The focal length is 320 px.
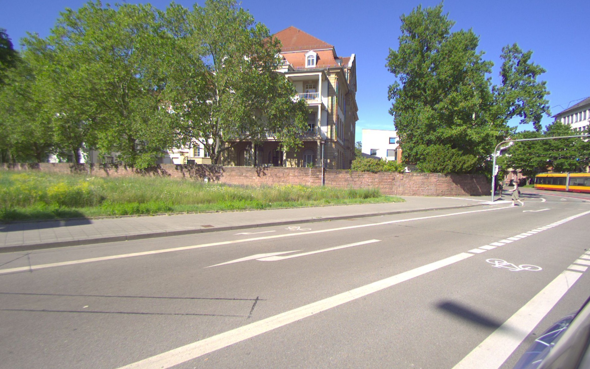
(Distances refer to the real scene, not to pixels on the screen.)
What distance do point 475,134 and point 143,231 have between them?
30.5 m

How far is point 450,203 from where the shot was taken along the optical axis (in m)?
21.4

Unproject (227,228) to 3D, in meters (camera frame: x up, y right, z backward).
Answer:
(-1.33, -2.09, -9.82)

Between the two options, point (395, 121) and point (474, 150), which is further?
point (395, 121)

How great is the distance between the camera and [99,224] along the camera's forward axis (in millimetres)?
8981

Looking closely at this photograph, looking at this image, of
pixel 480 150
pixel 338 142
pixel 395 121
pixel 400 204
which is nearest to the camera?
pixel 400 204

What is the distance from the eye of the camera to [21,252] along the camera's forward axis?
6.37 metres

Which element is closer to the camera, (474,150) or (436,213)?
(436,213)

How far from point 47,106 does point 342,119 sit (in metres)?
36.6

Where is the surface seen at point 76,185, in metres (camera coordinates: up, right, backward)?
(-0.05, -8.16, -11.74)

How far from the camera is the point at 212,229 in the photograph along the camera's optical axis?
9.50m

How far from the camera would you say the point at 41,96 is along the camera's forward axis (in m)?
30.5

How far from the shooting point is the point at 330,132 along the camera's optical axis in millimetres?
42173

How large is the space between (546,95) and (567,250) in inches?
1323

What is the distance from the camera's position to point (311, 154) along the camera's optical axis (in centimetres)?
4341

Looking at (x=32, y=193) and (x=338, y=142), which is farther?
(x=338, y=142)

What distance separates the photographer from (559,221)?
43.7 ft

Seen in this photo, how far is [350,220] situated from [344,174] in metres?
17.8

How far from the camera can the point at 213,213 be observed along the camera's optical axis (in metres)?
12.3

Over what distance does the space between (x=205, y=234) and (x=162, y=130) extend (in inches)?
842

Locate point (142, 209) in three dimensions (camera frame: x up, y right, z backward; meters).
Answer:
(-0.84, -5.36, -11.09)

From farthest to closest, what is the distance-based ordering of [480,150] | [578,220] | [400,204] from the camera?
1. [480,150]
2. [400,204]
3. [578,220]

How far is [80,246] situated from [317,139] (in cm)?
3428
